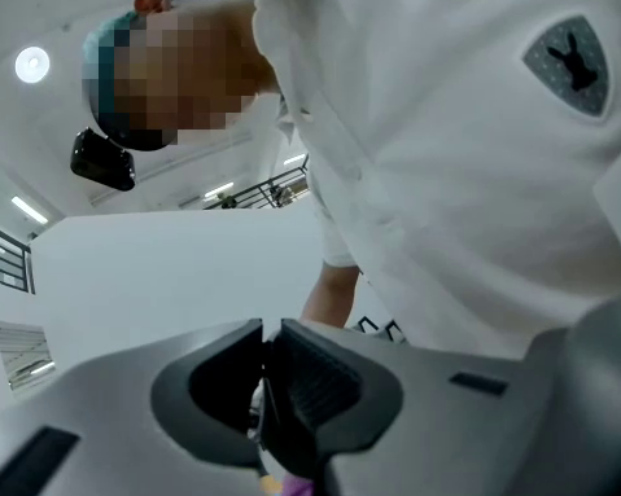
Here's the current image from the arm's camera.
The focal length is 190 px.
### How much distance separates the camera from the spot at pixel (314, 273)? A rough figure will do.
The camera is 249 cm from the spot at pixel (314, 273).

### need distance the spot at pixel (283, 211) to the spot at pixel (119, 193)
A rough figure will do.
I get 508 cm.

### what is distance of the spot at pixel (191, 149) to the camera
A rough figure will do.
Close to 431 cm.

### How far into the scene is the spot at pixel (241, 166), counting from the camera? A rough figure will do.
Close to 593 cm.

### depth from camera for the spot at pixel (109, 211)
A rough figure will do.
The depth is 384 cm.

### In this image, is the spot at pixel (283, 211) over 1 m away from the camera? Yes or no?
yes

